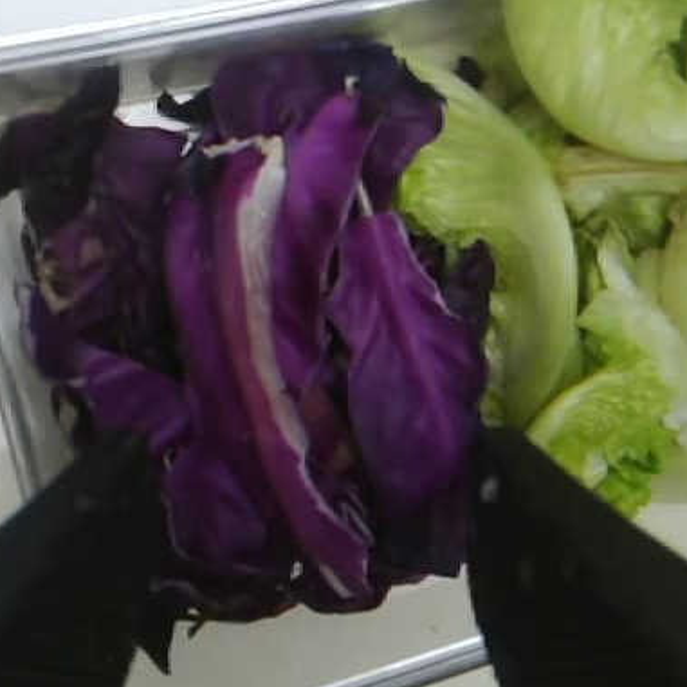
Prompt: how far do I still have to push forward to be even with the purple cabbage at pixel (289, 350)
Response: approximately 61 mm

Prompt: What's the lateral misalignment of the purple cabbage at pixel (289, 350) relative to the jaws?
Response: 4 mm left

